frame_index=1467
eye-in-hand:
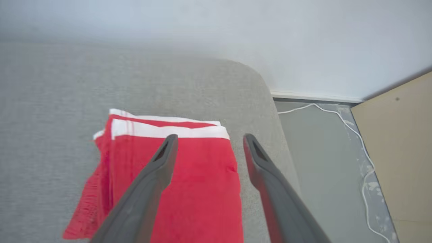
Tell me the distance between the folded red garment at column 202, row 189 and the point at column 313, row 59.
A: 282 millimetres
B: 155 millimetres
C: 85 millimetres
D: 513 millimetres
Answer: D: 513 millimetres
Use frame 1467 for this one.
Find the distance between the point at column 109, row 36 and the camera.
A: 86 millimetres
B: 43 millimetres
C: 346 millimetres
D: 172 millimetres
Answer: C: 346 millimetres
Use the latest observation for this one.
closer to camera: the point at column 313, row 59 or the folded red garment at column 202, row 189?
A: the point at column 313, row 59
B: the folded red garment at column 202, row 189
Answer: B: the folded red garment at column 202, row 189
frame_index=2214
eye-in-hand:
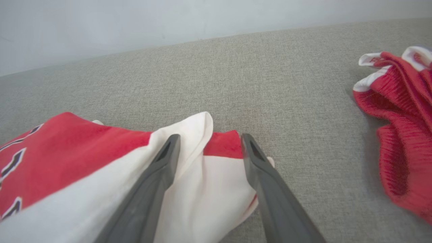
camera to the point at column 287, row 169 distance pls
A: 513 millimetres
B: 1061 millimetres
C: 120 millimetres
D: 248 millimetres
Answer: C: 120 millimetres
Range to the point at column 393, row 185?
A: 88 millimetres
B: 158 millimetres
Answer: A: 88 millimetres
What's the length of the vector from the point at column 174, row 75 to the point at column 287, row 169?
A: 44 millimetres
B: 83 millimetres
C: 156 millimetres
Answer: C: 156 millimetres
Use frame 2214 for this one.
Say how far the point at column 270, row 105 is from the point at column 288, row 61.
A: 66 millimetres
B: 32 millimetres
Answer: A: 66 millimetres
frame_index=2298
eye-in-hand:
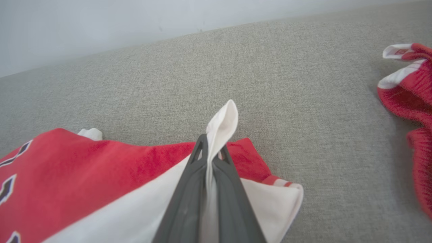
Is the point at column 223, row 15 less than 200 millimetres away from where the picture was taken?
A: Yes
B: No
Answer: B: No
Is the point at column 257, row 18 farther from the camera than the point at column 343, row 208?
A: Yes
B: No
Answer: A: Yes
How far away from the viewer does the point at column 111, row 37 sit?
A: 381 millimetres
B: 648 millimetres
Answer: A: 381 millimetres
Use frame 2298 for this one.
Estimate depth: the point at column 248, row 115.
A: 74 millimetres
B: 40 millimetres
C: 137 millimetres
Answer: C: 137 millimetres
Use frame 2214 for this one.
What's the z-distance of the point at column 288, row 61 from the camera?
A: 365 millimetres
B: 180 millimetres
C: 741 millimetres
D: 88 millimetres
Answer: B: 180 millimetres
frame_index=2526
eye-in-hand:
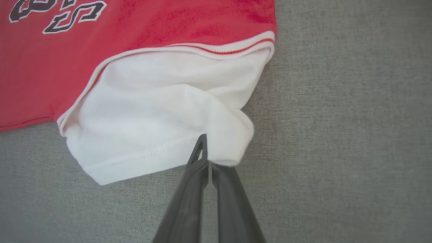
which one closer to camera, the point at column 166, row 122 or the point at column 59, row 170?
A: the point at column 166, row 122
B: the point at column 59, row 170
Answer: A: the point at column 166, row 122
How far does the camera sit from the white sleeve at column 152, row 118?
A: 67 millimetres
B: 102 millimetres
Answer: B: 102 millimetres
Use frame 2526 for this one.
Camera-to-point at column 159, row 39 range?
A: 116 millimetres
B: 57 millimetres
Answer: A: 116 millimetres
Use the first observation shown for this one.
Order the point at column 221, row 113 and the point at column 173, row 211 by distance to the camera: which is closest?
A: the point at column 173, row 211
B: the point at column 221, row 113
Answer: A: the point at column 173, row 211
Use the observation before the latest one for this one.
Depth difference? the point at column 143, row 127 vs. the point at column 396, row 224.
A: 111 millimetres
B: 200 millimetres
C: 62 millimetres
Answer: C: 62 millimetres
